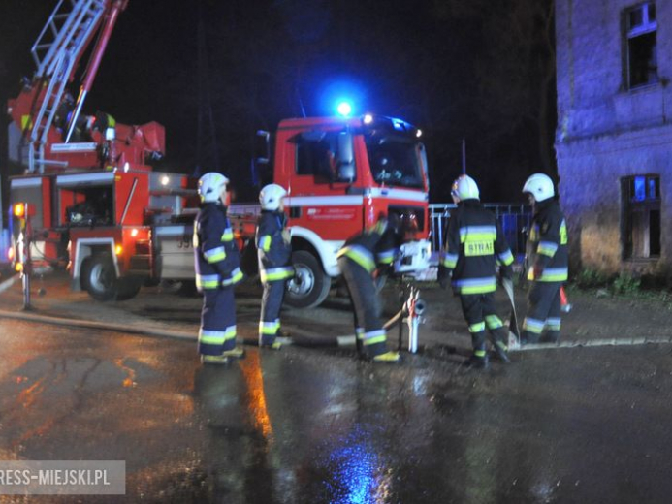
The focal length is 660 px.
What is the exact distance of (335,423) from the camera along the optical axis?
4684 millimetres

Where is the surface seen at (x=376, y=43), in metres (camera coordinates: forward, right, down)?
(24.27, 1.49, -7.63)

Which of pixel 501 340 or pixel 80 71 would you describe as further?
pixel 80 71

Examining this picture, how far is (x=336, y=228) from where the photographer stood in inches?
357

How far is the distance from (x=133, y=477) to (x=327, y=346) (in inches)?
140

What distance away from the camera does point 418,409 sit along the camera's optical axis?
494cm

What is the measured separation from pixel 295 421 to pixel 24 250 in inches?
279

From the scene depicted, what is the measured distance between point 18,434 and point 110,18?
440 inches

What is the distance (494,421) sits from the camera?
4659 millimetres

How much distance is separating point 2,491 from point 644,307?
8.64 m

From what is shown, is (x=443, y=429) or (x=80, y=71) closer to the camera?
(x=443, y=429)

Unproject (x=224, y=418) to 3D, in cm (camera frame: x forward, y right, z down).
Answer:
(479, -81, 120)

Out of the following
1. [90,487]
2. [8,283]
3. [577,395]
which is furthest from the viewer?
[8,283]

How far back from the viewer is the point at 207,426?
4605 millimetres

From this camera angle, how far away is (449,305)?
9970mm

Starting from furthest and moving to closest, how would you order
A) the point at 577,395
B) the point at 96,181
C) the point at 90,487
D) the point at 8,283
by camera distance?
the point at 8,283
the point at 96,181
the point at 577,395
the point at 90,487

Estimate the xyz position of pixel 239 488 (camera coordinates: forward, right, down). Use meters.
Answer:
(3.60, -0.53, 1.28)

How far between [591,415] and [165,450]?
2976mm

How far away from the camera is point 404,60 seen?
24291 mm

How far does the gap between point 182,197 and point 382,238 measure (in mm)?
6061

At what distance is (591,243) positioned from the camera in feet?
43.2

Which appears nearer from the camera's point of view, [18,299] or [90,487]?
[90,487]

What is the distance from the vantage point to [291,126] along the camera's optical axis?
30.6 ft
